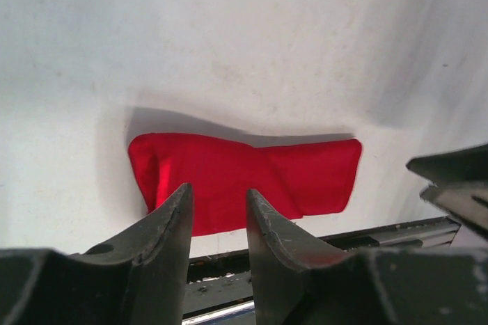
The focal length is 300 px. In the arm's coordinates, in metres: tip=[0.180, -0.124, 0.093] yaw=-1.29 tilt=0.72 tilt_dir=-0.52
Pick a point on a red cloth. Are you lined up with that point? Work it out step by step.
Red cloth: pixel (301, 175)
Spot straight below the gripper: (171, 157)
Error right in the picture ≈ 0.140 m
Error up in the picture ≈ -0.056 m
Picture right, in the arm's axes = (cos(yaw), sin(yaw)) = (cos(-1.29), sin(-1.29)) = (0.277, -0.961)
Picture up, in the arm's axes = (-sin(yaw), cos(yaw)) = (0.961, 0.277)
Move = error right × picture right + error up × picture up = 0.140 × (0.277, -0.961) + (-0.056) × (0.961, 0.277) = (-0.015, -0.150) m
Target = tip + move = (0.180, -0.124) + (-0.015, -0.150) = (0.165, -0.274) m
Distance to move = √((-0.015)² + (-0.150)²) = 0.151 m
Lined up (within 0.02 m)? 0.151 ≥ 0.02, so no
